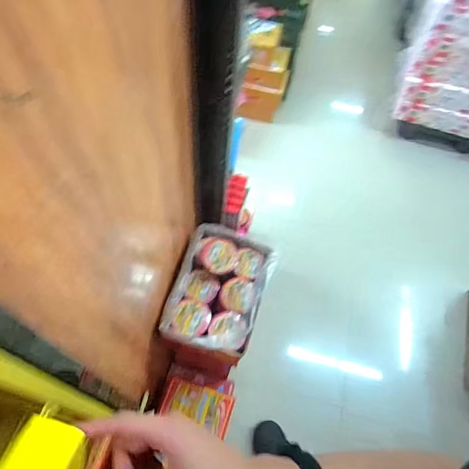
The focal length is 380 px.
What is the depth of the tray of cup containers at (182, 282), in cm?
96.9
